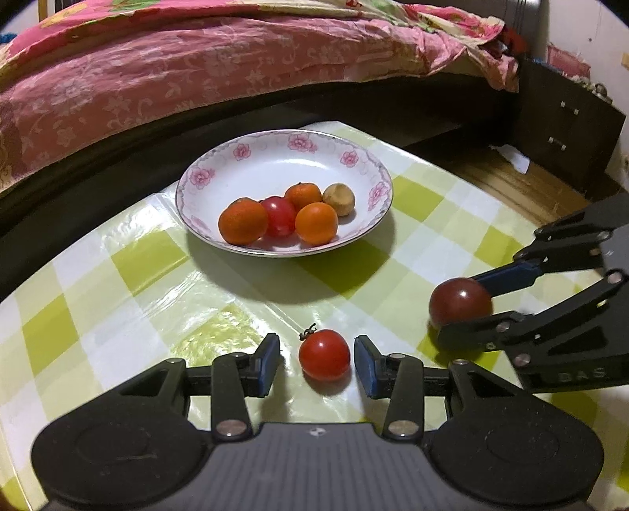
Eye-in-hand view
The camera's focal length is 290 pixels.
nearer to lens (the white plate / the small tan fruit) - the small tan fruit
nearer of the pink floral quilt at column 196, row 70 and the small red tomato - the small red tomato
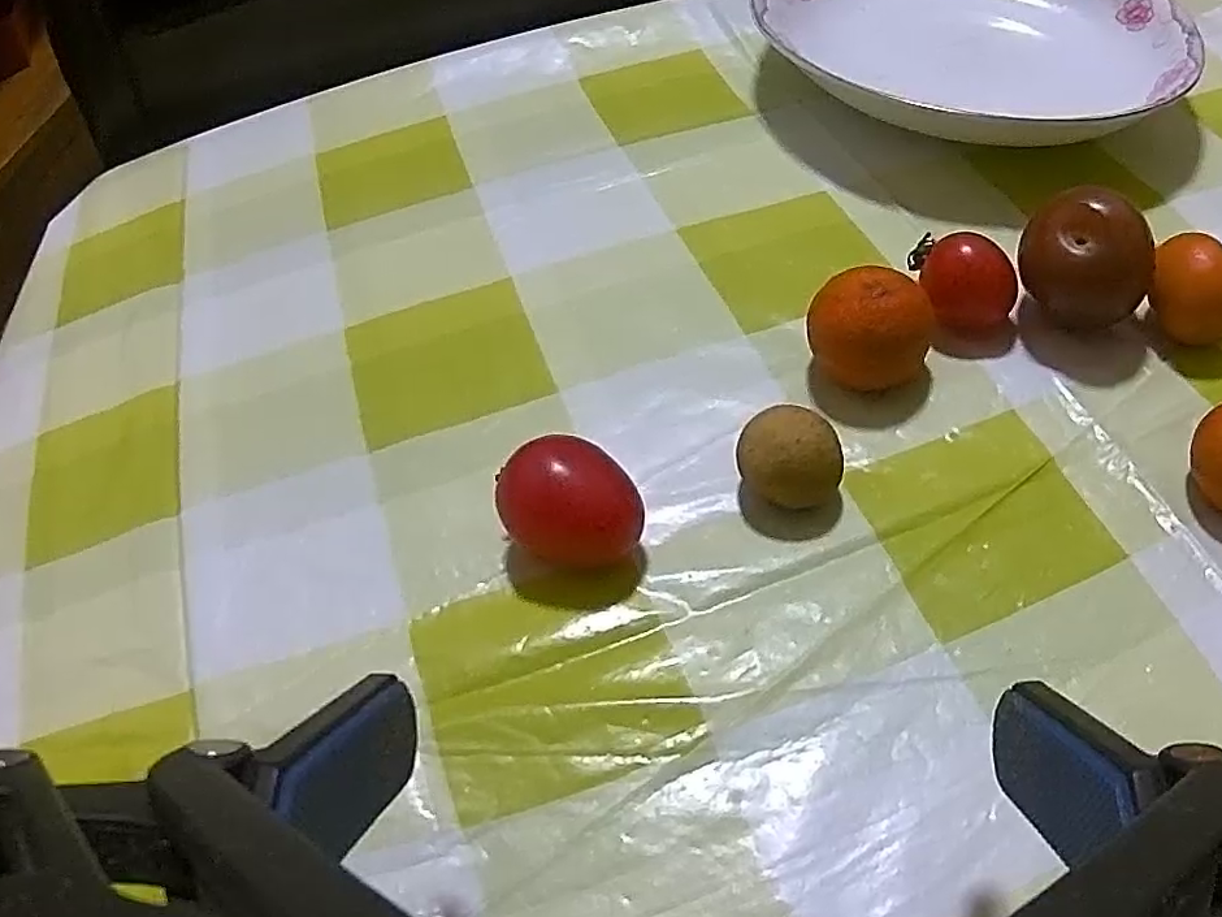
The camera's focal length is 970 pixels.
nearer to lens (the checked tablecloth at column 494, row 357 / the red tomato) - the red tomato
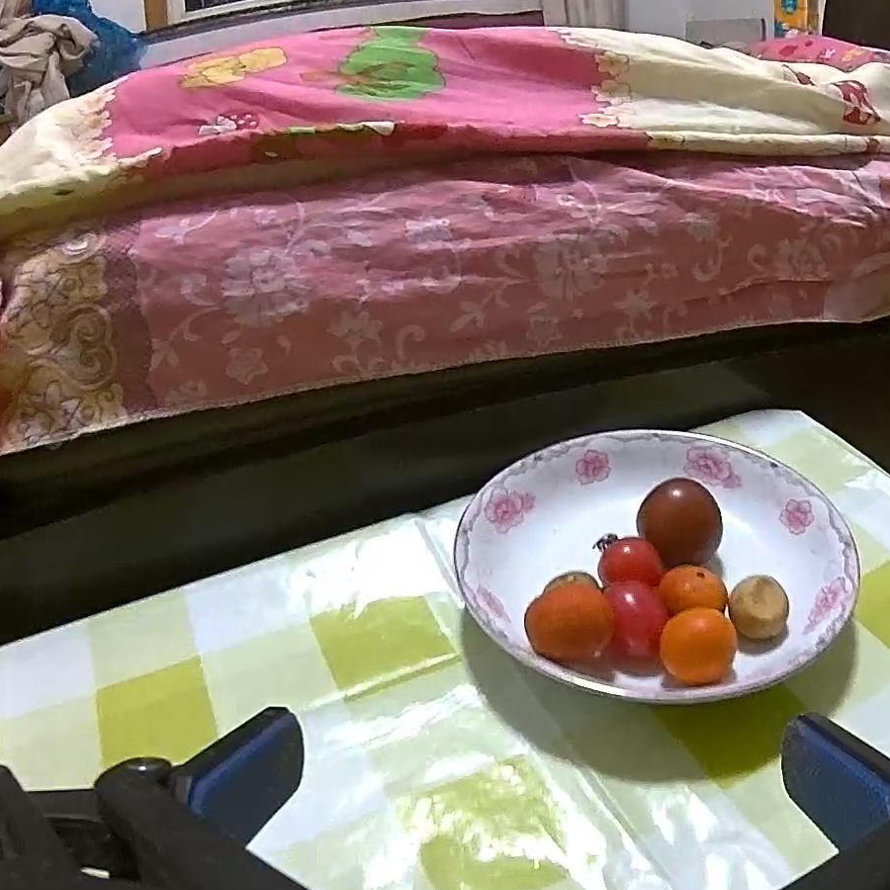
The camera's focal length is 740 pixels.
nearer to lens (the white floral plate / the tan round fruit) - the tan round fruit
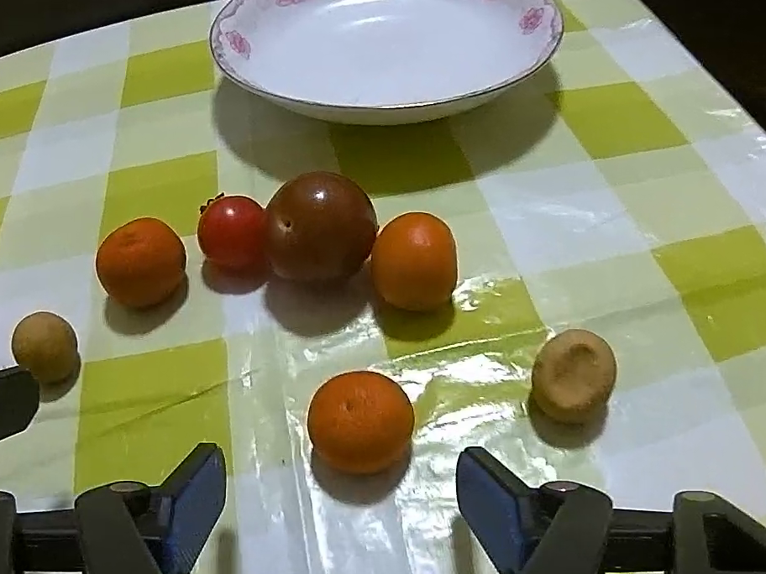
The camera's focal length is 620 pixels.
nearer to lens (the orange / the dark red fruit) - the orange
